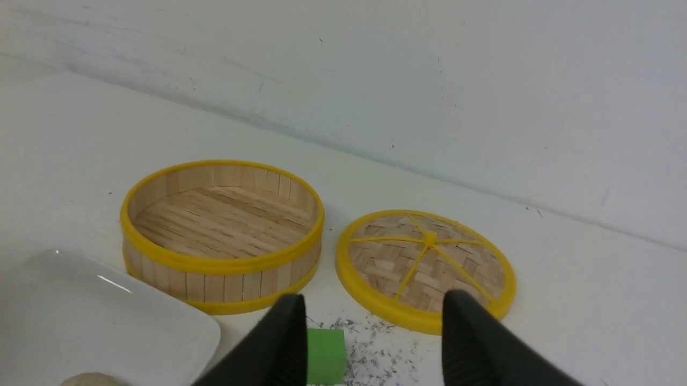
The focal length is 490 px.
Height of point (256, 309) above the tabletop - 0.000 metres
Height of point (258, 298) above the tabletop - 0.015 metres
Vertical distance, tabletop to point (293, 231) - 0.029 metres
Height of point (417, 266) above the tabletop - 0.031 metres
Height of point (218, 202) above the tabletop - 0.026 metres
